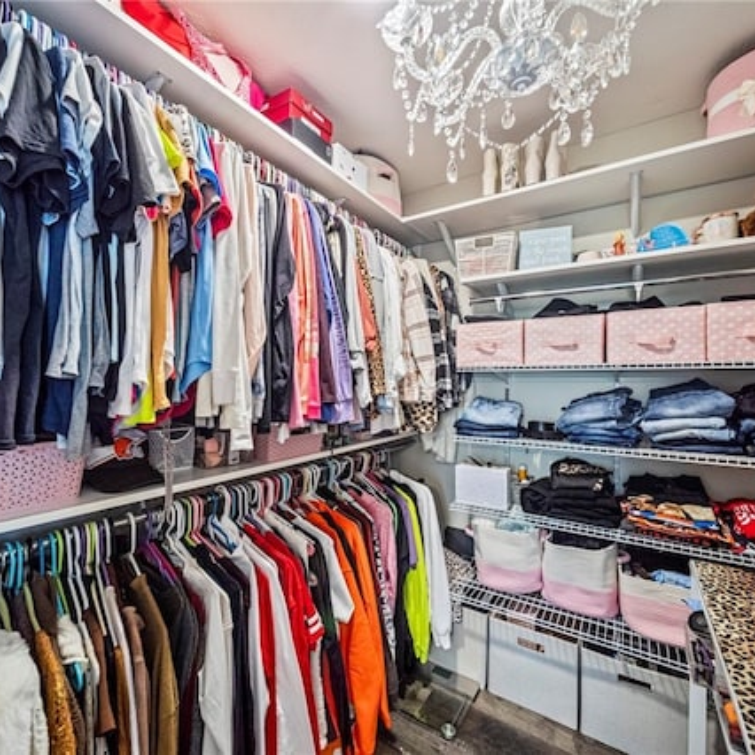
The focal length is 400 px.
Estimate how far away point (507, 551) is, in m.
1.646
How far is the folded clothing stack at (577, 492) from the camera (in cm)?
153.3
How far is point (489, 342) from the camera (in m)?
1.669
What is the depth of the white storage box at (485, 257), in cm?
175.0
